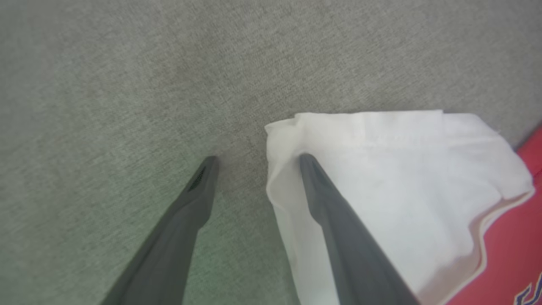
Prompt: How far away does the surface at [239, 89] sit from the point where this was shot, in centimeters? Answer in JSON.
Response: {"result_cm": 10.9}

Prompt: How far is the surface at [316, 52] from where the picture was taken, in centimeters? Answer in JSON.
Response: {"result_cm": 11.3}

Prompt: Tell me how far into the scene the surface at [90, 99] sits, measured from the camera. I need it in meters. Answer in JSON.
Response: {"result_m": 0.102}

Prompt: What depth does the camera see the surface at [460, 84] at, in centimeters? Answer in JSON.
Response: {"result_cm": 12.4}

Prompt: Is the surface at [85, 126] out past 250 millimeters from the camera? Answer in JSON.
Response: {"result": false}

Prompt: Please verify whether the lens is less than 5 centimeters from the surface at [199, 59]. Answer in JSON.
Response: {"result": false}

